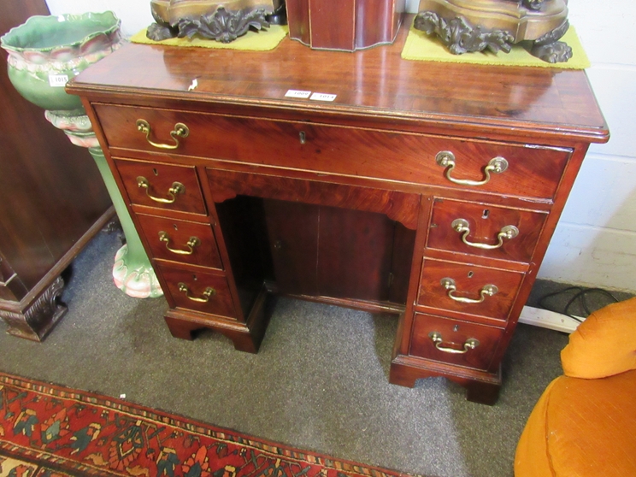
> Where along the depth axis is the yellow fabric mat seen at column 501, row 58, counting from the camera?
Estimated at 42.6 in.
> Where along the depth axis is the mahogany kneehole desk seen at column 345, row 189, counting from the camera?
Estimated at 43.8 in.
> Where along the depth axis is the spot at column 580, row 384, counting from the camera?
Estimated at 42.3 in.
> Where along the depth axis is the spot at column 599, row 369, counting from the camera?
Estimated at 41.9 in.
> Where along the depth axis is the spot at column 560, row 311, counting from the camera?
Estimated at 64.1 in.
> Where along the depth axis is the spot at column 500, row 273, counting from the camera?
Estimated at 45.1 in.
